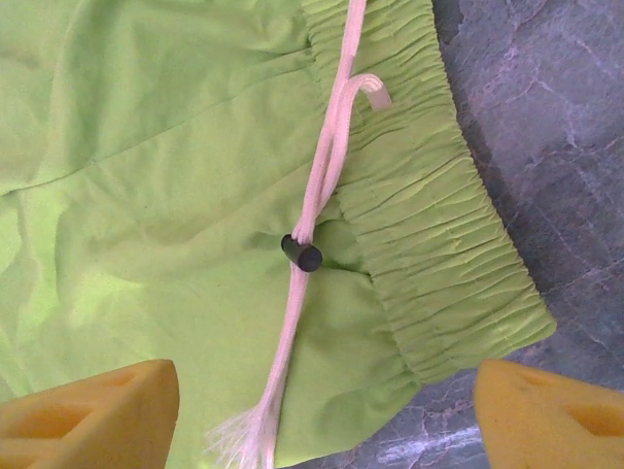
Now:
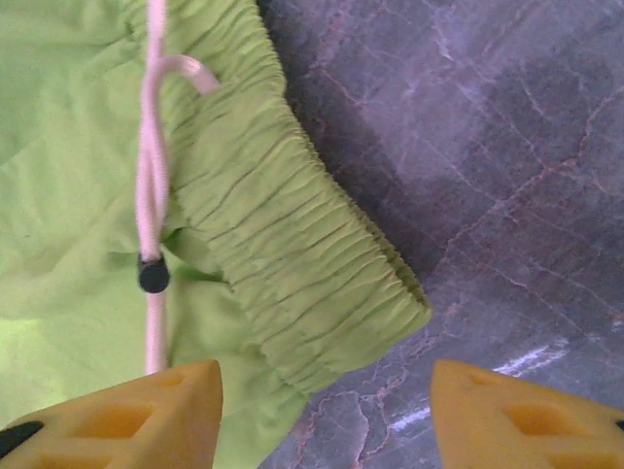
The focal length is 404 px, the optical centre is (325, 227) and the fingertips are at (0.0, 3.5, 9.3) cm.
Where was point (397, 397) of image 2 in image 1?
[463, 419]
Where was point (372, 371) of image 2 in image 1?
[443, 392]
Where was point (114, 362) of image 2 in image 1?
[201, 335]
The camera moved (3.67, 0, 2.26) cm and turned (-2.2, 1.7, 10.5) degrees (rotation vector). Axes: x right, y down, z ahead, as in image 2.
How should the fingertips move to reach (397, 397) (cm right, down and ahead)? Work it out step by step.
Match in image 1: (463, 419)
Lens distortion: small
Without the rotation = (463, 419) rotated by (2.2, -1.7, -10.5) degrees = (478, 372)
Disparity in x = 478 - 397 = 81 px
Pixels from centre = 478 - 325 = 153 px
Depth = (focal length * move right - pixels from centre * move ahead) / disparity = (404 * 3.67 - 153 * 2.26) / 81 = (1482.68 - 345.78) / 81 = 1136.9 / 81 = 14.0 cm
Right of the camera = (x - centre x) * depth / focal length = (397 - 325) * 14.0 / 404 = 2.5 cm
Down from the camera = (y - centre y) * depth / focal length = (397 - 227) * 14.0 / 404 = 5.9 cm
From the fingertips = (right, down, depth) - fingertips = (2.5, 5.9, 14.0) - (0.0, 3.5, 9.3) = (2.5, 2.4, 4.7) cm
Would closing now pinch that exact spot? no
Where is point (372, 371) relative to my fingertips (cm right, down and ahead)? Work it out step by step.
Match in image 1: (443, 392)
Lens distortion: small
Without the rotation = (443, 392) rotated by (2.2, -1.7, -10.5) degrees = (455, 350)
Disparity in x = 455 - 372 = 83 px
Pixels from centre = 455 - 325 = 130 px
Depth = (focal length * move right - pixels from centre * move ahead) / disparity = (404 * 3.67 - 130 * 2.26) / 83 = (1482.68 - 293.8) / 83 = 1188.88 / 83 = 14.3 cm
Right of the camera = (x - centre x) * depth / focal length = (372 - 325) * 14.3 / 404 = 1.7 cm
Down from the camera = (y - centre y) * depth / focal length = (371 - 227) * 14.3 / 404 = 5.1 cm
From the fingertips = (right, down, depth) - fingertips = (1.7, 5.1, 14.3) - (0.0, 3.5, 9.3) = (1.7, 1.6, 5.0) cm
Would closing now pinch that exact spot? no
